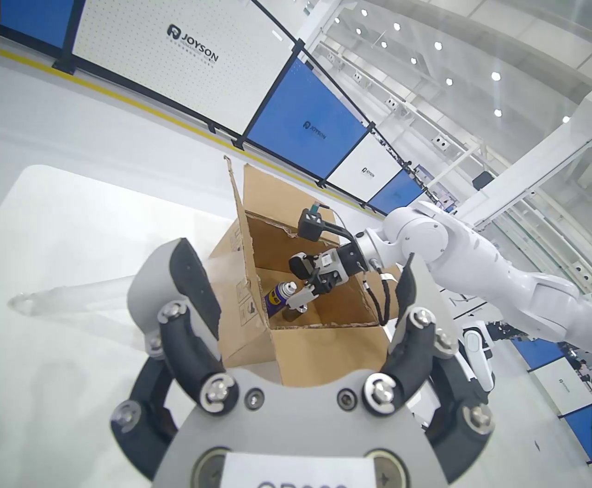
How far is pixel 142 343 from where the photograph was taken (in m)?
0.326

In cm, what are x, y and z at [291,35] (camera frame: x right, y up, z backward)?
(-8.3, 182.5, -183.1)

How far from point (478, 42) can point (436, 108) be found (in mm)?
1596

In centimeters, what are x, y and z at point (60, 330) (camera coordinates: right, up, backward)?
(-32.0, -11.4, -27.2)

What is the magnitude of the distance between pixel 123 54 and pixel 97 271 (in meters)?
2.172

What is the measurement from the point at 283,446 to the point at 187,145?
223.8cm

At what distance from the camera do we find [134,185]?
4.167ft

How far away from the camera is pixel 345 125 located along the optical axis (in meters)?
2.777

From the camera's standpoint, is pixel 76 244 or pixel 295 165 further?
pixel 295 165

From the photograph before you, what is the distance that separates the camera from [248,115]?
2.266 meters

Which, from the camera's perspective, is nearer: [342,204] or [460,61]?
[342,204]

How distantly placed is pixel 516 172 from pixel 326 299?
248.51 inches

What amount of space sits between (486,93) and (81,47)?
22.053 ft

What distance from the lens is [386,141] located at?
3.204 meters

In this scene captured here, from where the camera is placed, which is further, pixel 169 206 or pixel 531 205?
pixel 531 205

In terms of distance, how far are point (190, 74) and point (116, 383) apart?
7.722 feet

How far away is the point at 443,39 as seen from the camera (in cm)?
427.3

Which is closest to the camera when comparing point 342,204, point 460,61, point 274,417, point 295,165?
point 274,417

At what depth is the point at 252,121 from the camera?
233.9 cm

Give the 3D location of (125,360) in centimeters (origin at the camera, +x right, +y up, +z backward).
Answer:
(-25.0, -16.6, -30.0)

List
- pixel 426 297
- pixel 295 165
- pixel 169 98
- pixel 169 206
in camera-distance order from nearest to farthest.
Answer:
pixel 426 297, pixel 169 206, pixel 169 98, pixel 295 165

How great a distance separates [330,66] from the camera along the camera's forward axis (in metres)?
4.605

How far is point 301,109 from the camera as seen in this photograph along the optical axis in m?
2.422
